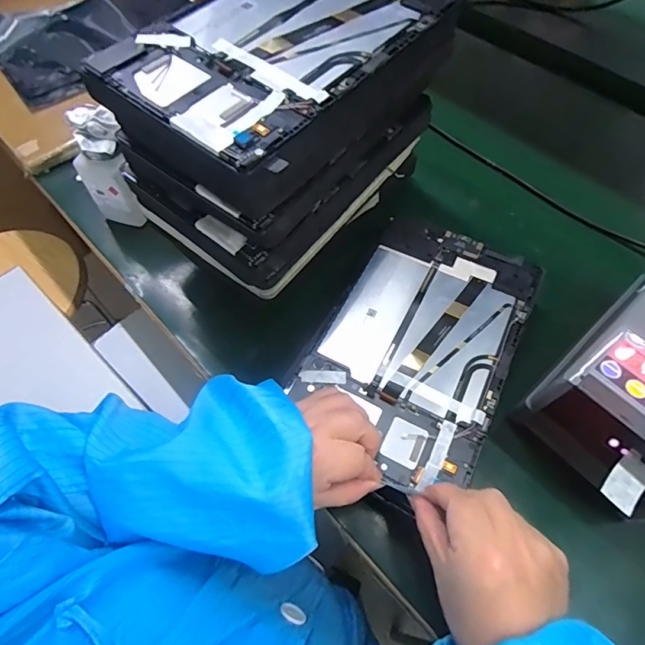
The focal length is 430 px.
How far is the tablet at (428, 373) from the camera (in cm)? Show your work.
Edges: (484, 245), (386, 485)
Physical span ~ 21.6 cm
Apparent span = sqrt((484 - 386)**2 + (485 - 245)**2) = 259 px
Depth = focal length * physical span / apparent span = 430 * 21.6 / 259 = 35.9 cm
